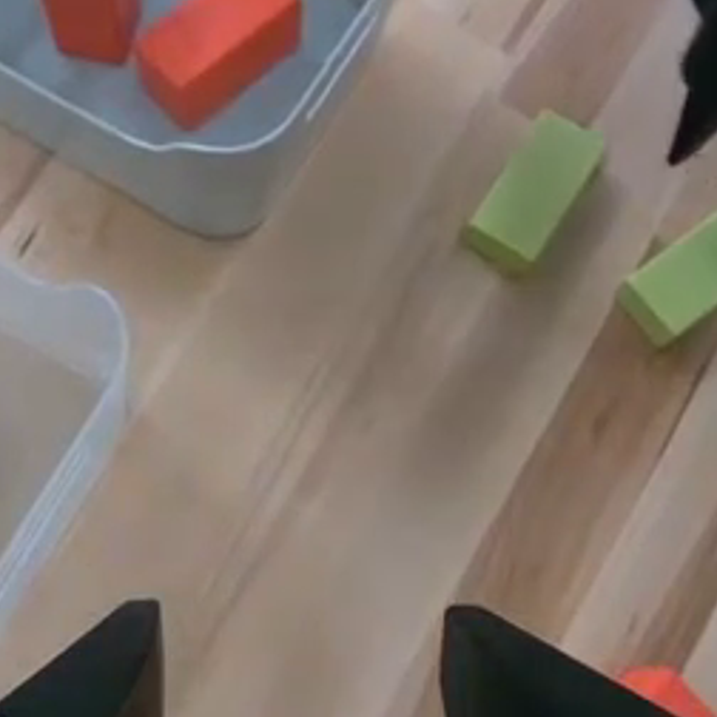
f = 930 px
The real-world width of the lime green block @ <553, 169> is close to 28 mm.
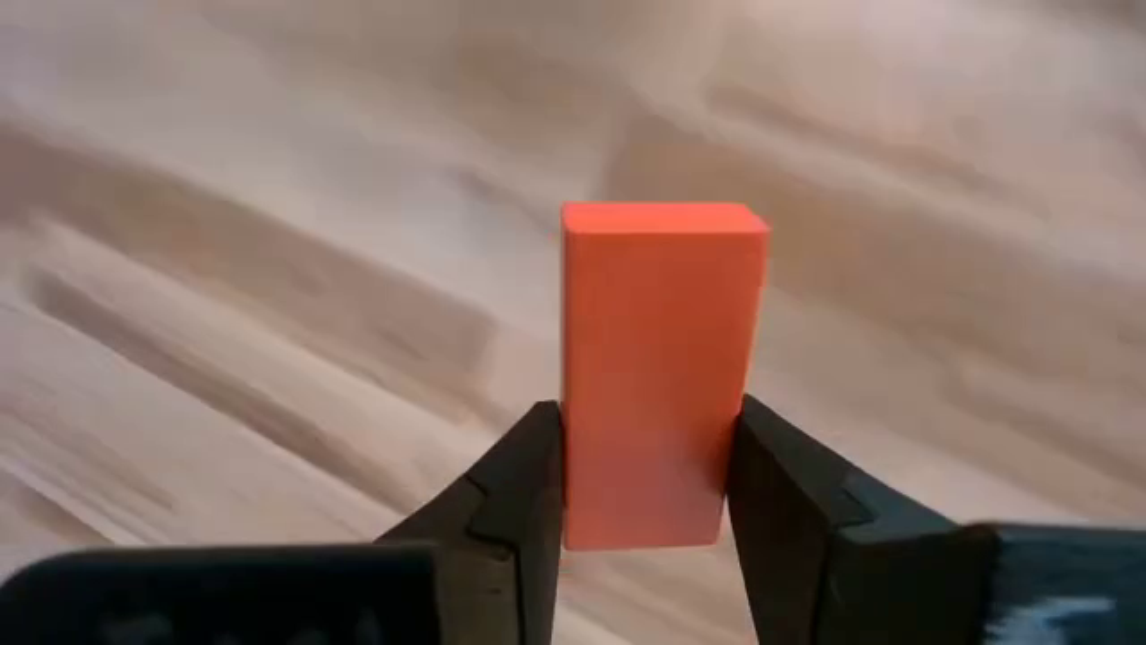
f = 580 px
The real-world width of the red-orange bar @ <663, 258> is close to 28 mm.
